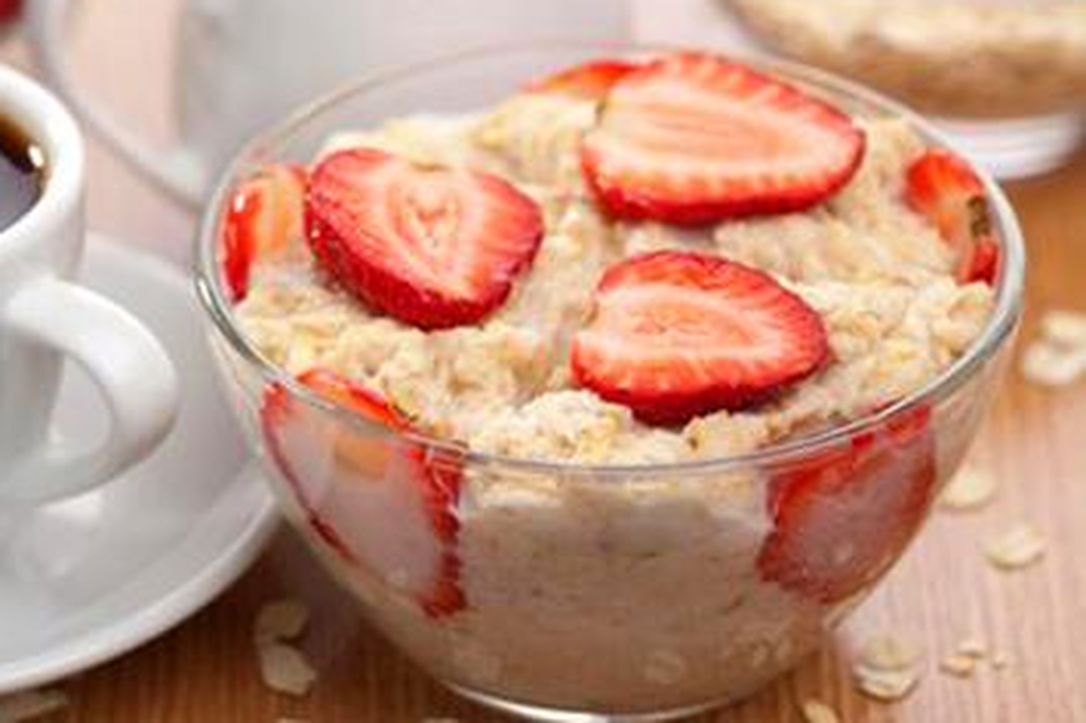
### Which is the bigger of the two objects in reality, the glass bowl rim at (669, 469) or the red strawberry at (715, 143)?
the glass bowl rim

### Width across the red strawberry at (715, 143), please.
24 mm

### Measure longest side of the strawberry slice on oatmeal at (370, 487).
40 mm

